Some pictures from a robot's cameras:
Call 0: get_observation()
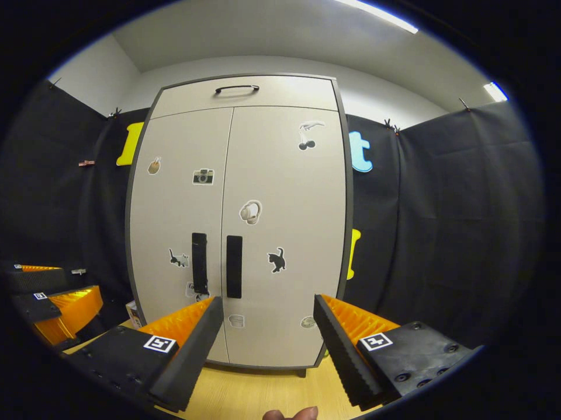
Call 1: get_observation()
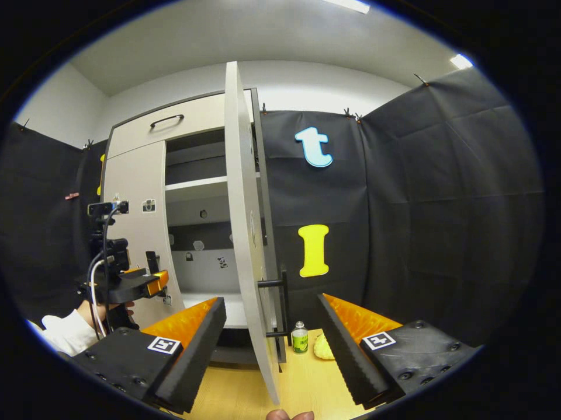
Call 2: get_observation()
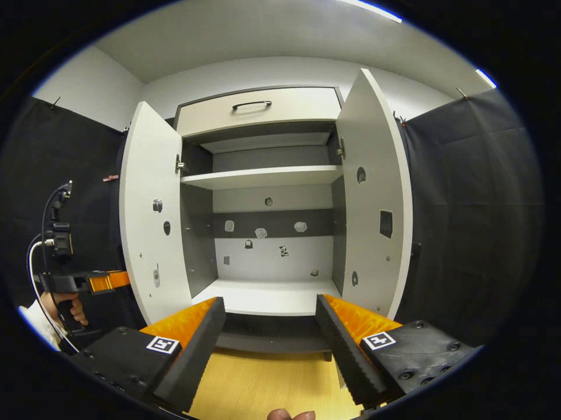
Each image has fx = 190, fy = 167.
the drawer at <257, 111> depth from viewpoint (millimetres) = 483
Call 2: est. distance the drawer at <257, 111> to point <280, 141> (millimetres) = 211
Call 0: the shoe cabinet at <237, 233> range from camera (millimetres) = 375
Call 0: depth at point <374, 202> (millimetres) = 927
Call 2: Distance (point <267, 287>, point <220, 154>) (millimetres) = 697
